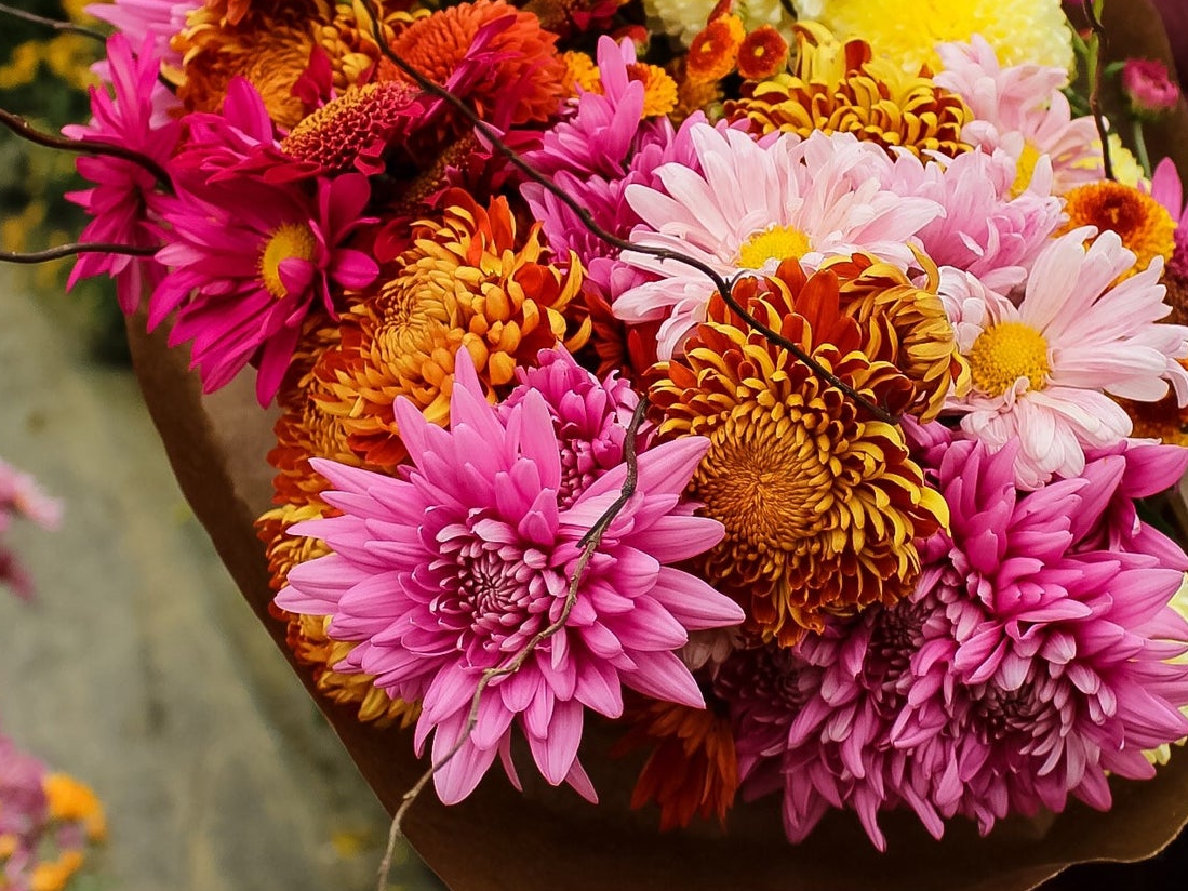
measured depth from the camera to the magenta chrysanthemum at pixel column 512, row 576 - 0.523 meters
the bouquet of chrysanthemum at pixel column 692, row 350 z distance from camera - 0.530 meters
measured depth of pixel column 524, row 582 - 0.524 meters
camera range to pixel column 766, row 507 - 0.533 meters
